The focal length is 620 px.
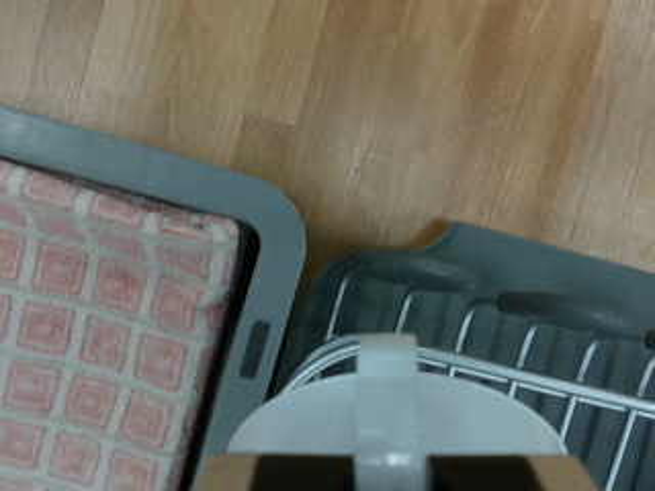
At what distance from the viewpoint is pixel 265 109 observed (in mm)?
328

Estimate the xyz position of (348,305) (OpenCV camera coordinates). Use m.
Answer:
(0.005, 0.031, 0.315)

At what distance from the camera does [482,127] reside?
339 mm

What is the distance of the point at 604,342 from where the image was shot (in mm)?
326

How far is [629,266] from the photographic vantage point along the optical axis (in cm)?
35.2

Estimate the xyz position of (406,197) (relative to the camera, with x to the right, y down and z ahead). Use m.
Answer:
(0.037, -0.025, 0.338)

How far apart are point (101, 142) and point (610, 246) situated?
273 mm

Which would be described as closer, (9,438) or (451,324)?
(9,438)

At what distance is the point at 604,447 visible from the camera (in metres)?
0.327

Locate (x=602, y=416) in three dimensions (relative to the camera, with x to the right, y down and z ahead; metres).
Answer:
(0.137, 0.089, 0.326)

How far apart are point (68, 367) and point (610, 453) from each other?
266mm

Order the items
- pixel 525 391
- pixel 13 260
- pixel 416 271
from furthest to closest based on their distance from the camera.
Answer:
pixel 525 391 → pixel 13 260 → pixel 416 271

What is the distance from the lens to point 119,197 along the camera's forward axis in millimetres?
217

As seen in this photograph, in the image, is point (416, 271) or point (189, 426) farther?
point (189, 426)

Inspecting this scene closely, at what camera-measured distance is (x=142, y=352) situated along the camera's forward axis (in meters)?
0.227

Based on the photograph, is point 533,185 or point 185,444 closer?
point 185,444

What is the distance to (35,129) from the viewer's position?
0.205 metres

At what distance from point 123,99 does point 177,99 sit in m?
0.026

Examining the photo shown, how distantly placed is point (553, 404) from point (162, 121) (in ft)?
0.808

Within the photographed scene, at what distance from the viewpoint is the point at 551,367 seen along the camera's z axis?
0.323 m

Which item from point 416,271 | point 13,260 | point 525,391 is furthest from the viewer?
point 525,391

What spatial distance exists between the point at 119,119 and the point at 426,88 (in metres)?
0.161

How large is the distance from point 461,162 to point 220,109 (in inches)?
5.18
